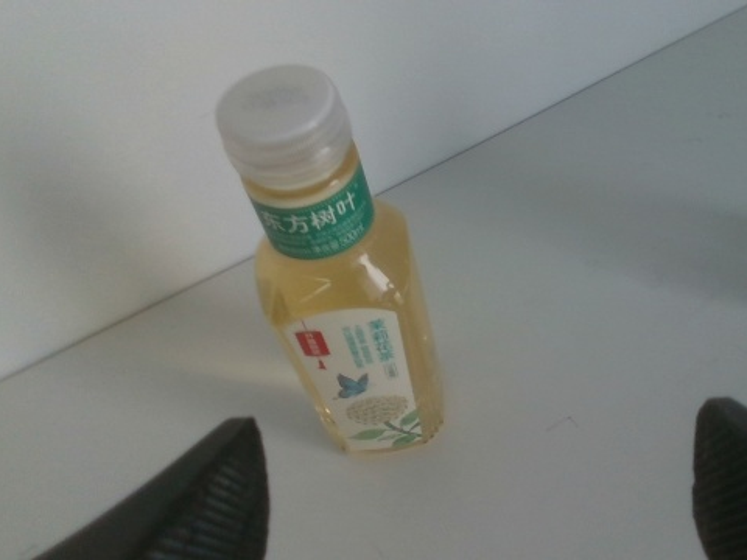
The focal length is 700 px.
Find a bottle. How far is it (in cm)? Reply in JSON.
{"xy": [336, 274], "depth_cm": 24.8}
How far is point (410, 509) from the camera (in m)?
0.340
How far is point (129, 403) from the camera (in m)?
0.396
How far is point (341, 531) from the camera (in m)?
0.337
